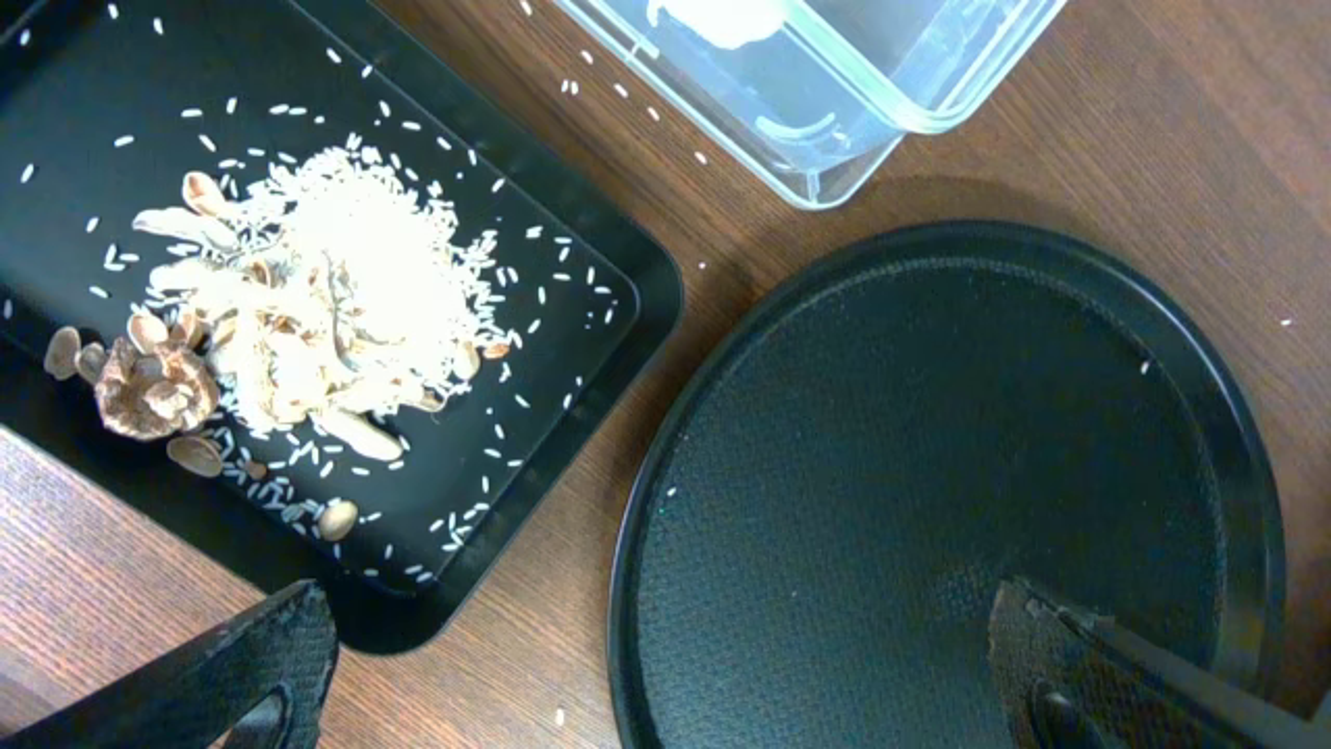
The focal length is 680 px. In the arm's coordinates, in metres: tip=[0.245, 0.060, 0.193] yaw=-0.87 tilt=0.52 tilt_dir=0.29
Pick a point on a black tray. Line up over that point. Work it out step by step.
Black tray: at (105, 75)
Where the gripper would land: (566, 470)
Gap right in the image: about -0.176 m
Gap up in the image: about 0.151 m
Image right, in the arm's axes = (cos(yaw), sin(yaw)) = (cos(-0.87), sin(-0.87)) = (0.645, -0.764)
Image up, in the arm's axes = (-sin(yaw), cos(yaw)) = (0.764, 0.645)
Move = gap right * image right + gap up * image up = -0.176 * (0.645, -0.764) + 0.151 * (0.764, 0.645) = (0.002, 0.232) m
New position = tip + move = (0.245, 0.060) + (0.002, 0.232) = (0.247, 0.292) m
Distance to move = sqrt(0.002^2 + 0.232^2) = 0.232 m
Lined up to begin with (within 0.02 m)? 0.232 >= 0.02, so no
